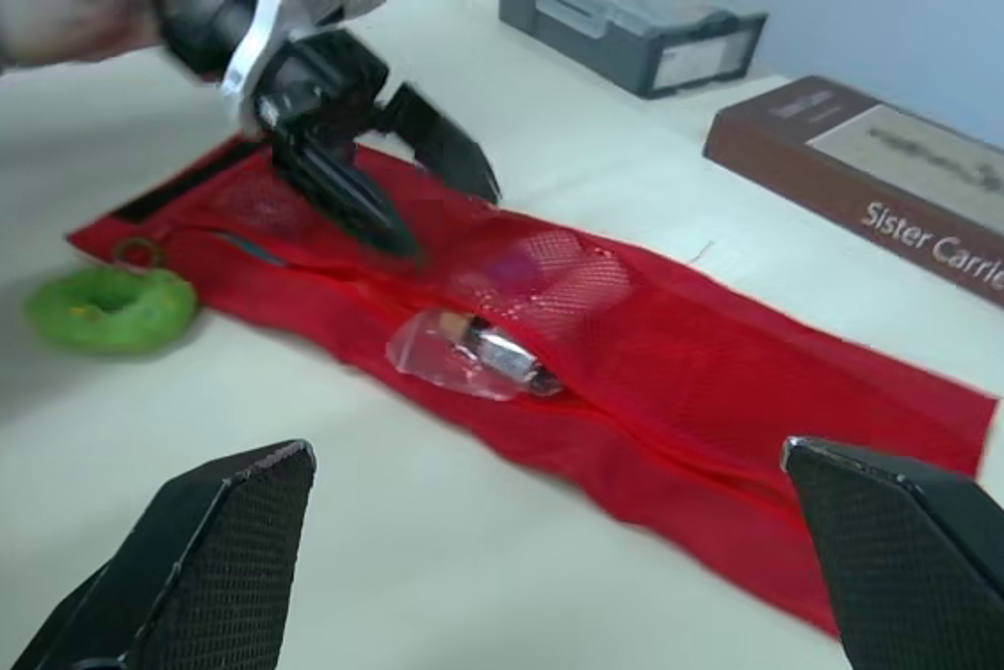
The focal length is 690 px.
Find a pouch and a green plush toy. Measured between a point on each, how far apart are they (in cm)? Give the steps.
Pouch: at (691, 382), depth ~ 34.0 cm
Green plush toy: at (102, 310), depth ~ 34.2 cm
Offset across the image ~ 29.6 cm
Depth offset = 34.2 - 34.0 = 0.2 cm
Total distance = sqrt(offset across the image**2 + depth offset**2) = sqrt(29.6**2 + 0.2**2) = 29.6 cm
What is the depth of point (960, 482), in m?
0.075
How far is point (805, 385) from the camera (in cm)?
34.6
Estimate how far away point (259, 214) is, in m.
0.396
